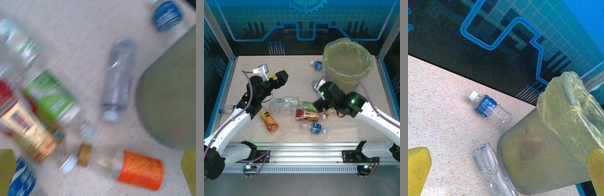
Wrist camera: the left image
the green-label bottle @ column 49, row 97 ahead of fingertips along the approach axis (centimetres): 18
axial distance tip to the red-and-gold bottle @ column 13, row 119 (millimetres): 136
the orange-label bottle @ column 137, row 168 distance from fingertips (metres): 0.22
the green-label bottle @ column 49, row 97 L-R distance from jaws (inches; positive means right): -3
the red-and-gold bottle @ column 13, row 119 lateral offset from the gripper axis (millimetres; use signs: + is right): -122
